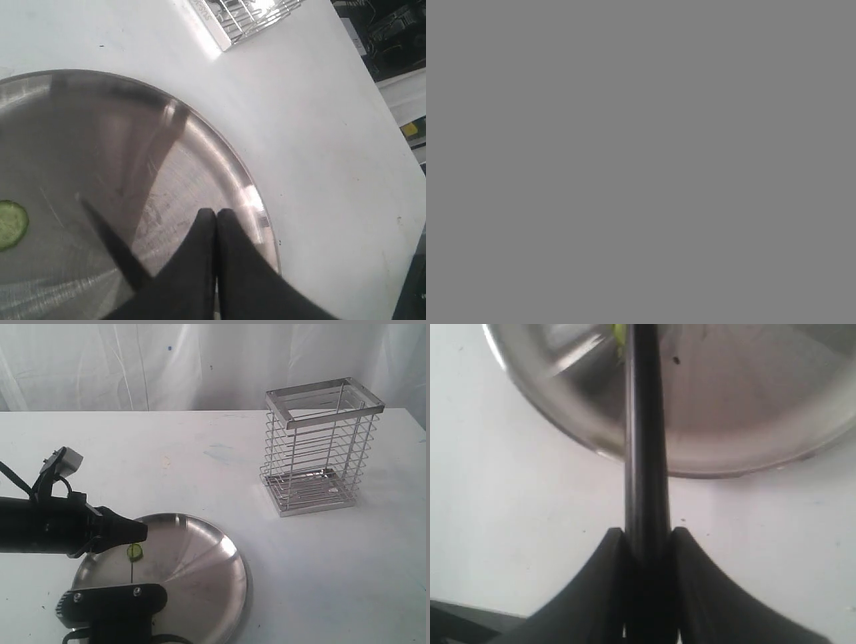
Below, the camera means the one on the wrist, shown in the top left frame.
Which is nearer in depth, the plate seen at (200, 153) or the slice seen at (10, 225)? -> Closer: the slice
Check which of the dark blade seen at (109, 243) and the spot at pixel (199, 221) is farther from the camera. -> The more distant is the dark blade seen at (109, 243).
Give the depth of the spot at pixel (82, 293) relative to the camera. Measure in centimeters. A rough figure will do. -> The camera is 19 centimeters from the spot at pixel (82, 293).
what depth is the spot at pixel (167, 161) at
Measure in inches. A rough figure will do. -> About 10 inches.
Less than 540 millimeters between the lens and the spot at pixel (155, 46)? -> yes
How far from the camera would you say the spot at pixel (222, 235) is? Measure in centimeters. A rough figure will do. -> The camera is 9 centimeters from the spot at pixel (222, 235).
